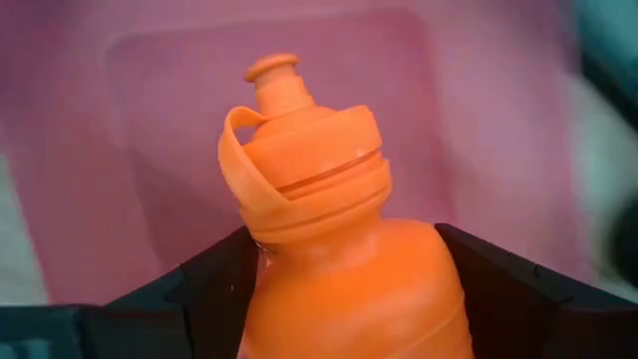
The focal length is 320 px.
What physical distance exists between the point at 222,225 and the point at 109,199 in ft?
0.166

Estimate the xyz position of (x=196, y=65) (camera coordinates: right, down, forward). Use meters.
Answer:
(-0.058, -0.055, 0.149)

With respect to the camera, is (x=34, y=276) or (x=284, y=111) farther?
(x=34, y=276)

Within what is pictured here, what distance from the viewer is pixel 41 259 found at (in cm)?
13.8

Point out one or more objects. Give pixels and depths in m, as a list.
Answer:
- orange bottle (329, 229): 0.080 m

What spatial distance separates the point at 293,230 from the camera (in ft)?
0.262

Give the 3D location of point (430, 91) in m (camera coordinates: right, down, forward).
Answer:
(0.063, -0.053, 0.186)

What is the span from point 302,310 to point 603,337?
0.057 m

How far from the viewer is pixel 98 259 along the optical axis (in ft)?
0.471

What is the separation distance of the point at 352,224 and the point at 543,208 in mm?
201

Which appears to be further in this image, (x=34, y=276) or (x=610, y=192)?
(x=610, y=192)

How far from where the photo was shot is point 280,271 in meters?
0.086

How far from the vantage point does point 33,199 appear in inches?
5.32

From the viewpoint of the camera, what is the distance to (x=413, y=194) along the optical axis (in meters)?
0.188

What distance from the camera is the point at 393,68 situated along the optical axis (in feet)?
0.582

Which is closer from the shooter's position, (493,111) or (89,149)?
(89,149)

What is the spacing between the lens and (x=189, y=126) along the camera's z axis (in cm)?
15.0

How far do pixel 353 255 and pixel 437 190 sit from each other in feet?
0.415
